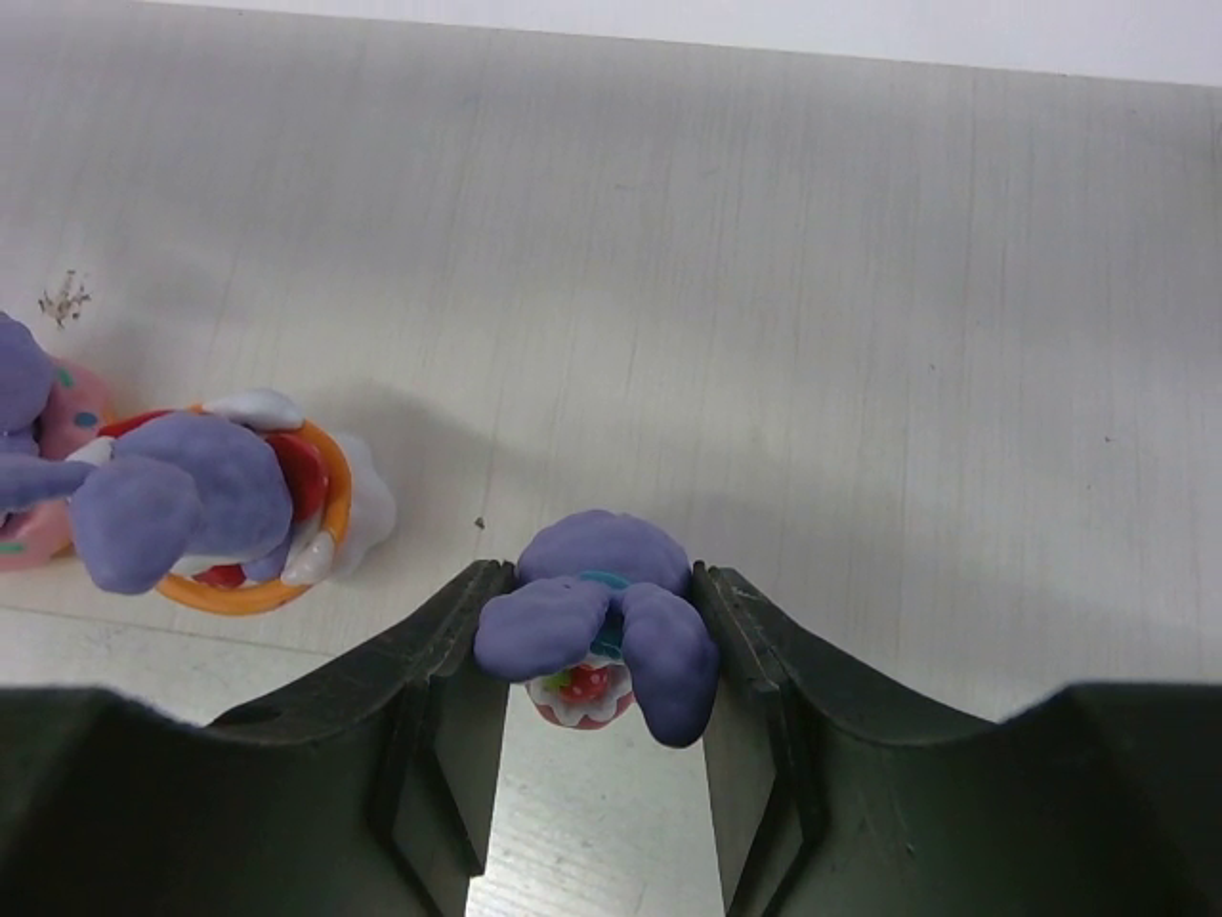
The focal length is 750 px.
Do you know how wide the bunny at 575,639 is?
3.3 centimetres

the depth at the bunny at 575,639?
10.6 centimetres

